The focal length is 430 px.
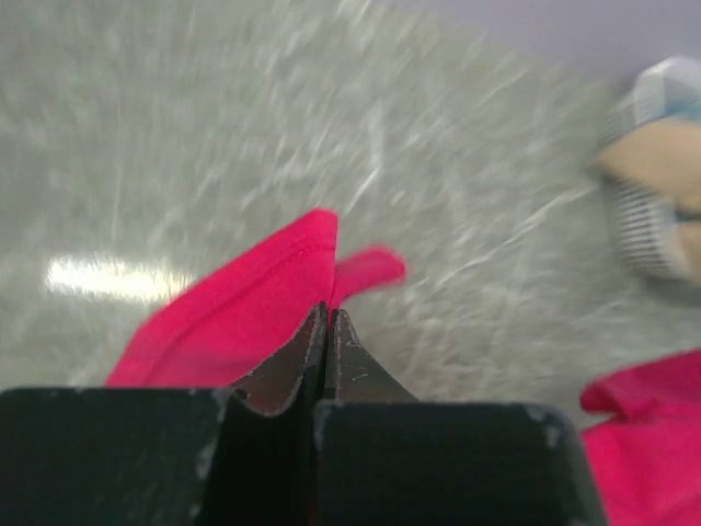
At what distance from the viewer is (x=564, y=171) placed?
669 millimetres

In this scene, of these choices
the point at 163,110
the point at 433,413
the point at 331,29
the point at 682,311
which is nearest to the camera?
the point at 433,413

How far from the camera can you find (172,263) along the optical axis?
43.5 centimetres

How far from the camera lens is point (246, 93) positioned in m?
0.495

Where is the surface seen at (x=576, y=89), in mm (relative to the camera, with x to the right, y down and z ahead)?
(383, -296, 713)

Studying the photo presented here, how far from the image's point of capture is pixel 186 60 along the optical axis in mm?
476

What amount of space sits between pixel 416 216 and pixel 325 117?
16.8cm

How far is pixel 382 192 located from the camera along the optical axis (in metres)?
0.540

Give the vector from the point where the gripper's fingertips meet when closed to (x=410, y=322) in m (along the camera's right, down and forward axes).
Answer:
(0.081, 0.052, 0.374)

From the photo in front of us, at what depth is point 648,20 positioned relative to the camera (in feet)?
2.004

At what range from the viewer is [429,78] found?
0.600 m

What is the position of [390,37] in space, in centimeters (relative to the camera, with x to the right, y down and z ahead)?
(5.7, -31.3, 58.6)

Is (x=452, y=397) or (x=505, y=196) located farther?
(x=505, y=196)

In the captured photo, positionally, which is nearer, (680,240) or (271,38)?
(271,38)

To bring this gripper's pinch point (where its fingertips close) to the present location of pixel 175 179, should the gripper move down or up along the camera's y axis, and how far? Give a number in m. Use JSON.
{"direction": "up", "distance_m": 0.109}

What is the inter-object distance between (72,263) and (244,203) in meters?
0.176

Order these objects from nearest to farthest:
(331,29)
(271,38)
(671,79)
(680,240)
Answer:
(271,38) → (331,29) → (680,240) → (671,79)

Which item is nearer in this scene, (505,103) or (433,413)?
(433,413)

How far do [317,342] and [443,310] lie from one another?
455 mm

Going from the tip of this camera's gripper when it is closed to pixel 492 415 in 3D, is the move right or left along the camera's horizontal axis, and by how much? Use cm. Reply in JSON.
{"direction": "right", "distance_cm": 1.7}

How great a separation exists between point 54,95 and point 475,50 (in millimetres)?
554

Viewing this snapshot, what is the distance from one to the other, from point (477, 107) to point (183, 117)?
0.406 metres

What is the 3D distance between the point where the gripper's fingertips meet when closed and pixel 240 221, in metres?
0.344

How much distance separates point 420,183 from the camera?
1.846 feet

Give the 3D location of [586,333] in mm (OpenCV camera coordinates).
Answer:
(351, 100, 628)

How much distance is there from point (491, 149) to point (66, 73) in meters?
0.528

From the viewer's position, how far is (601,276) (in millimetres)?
660
